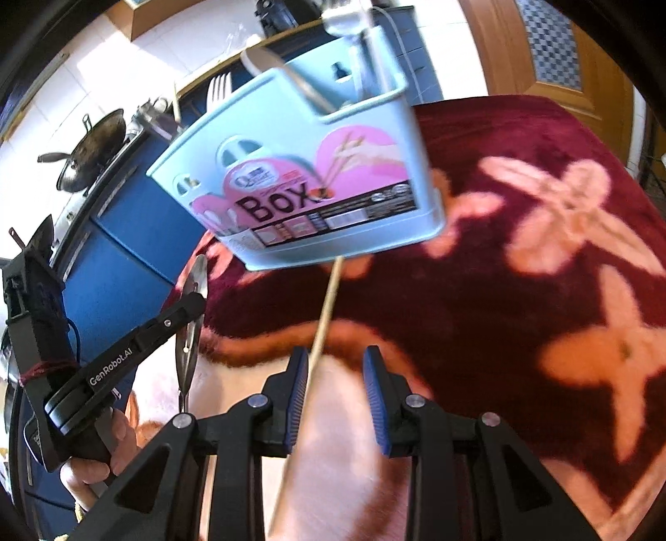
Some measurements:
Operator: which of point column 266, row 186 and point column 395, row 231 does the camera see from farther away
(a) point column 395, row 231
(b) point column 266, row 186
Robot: a
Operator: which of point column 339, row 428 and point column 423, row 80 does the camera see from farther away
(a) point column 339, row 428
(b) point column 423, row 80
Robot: b
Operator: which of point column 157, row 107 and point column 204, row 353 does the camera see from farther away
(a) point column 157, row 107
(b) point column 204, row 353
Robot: a
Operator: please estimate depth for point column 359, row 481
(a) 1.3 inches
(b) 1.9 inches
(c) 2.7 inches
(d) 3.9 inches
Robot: d
